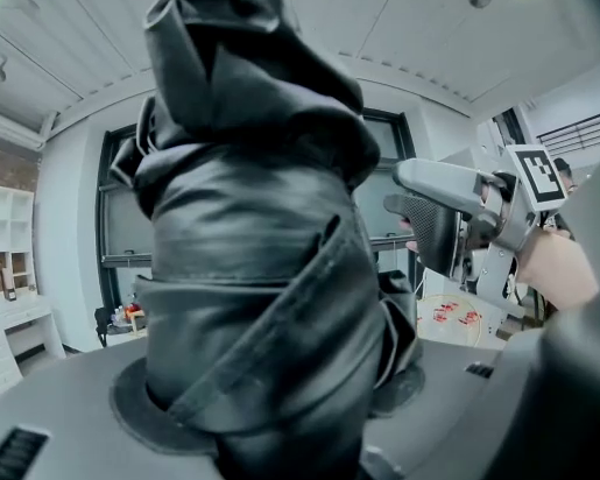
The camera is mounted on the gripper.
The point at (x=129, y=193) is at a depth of 4.2 ft.
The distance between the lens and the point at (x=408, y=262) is 6.4 ft.
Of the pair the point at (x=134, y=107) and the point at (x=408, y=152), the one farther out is the point at (x=408, y=152).
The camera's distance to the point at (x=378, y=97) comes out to 5.0 ft.
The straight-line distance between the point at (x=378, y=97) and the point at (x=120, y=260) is 10.4 ft.
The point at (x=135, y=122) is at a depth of 4.0 ft.
